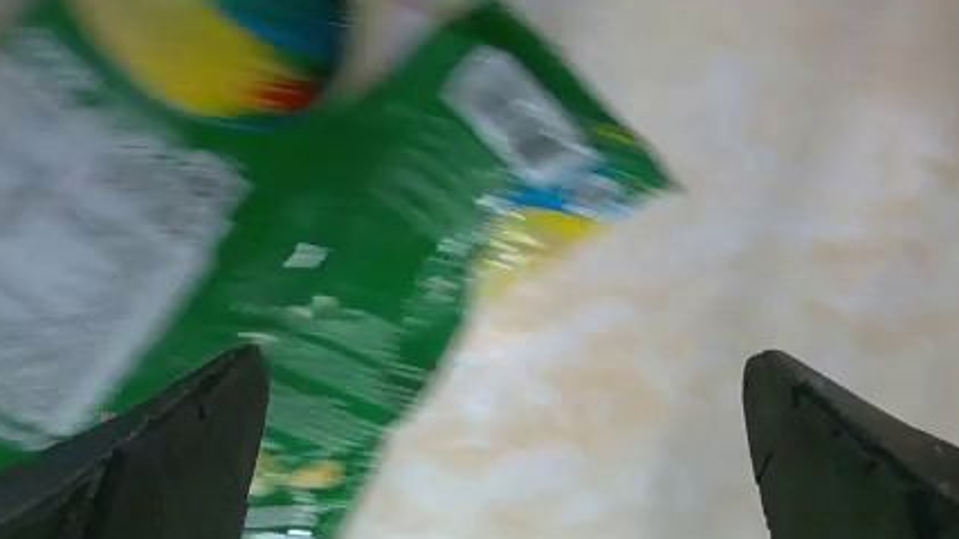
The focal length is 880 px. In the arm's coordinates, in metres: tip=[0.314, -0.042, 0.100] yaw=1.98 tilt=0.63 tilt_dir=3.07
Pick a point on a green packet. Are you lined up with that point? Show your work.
Green packet: pixel (257, 124)
Going straight down, the gripper lands at: (433, 274)
Gap right in the image ~ -0.035 m
Gap up in the image ~ 0.037 m
Image right, in the arm's axes = (cos(yaw), sin(yaw)) = (cos(1.98), sin(1.98)) = (-0.398, 0.917)
Image up, in the arm's axes = (-sin(yaw), cos(yaw)) = (-0.917, -0.398)
Move = gap right * image right + gap up * image up = -0.035 * (-0.398, 0.917) + 0.037 * (-0.917, -0.398) = (-0.020, -0.047) m
Target = tip + move = (0.314, -0.042) + (-0.020, -0.047) = (0.294, -0.089) m
Distance to move = sqrt((-0.020)**2 + (-0.047)**2) = 0.051 m
Lined up (within 0.02 m)? 0.051 >= 0.02, so no
